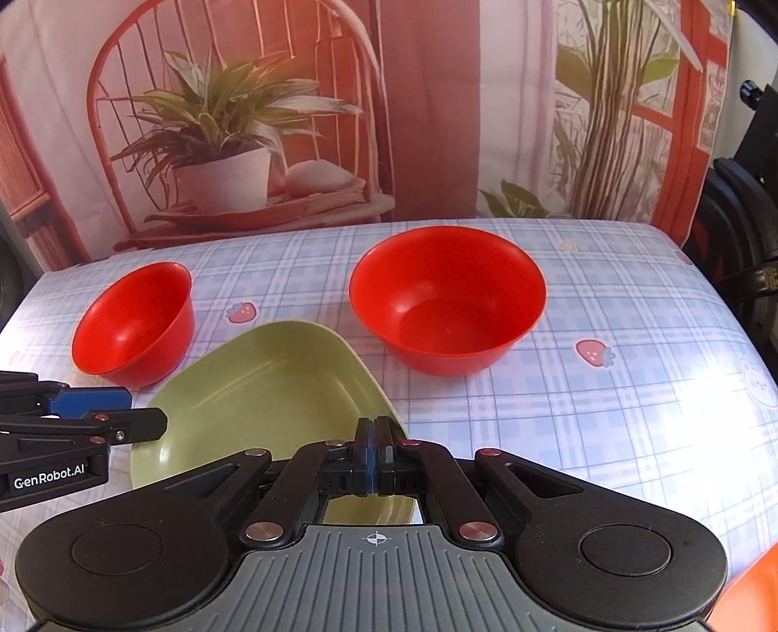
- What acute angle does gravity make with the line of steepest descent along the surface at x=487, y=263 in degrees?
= 27
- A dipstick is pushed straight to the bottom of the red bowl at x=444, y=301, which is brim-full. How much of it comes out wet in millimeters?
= 47
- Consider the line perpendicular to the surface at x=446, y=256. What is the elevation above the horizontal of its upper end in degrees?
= 26
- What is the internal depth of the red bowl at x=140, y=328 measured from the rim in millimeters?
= 46
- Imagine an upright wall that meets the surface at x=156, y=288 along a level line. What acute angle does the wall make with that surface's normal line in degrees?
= 64
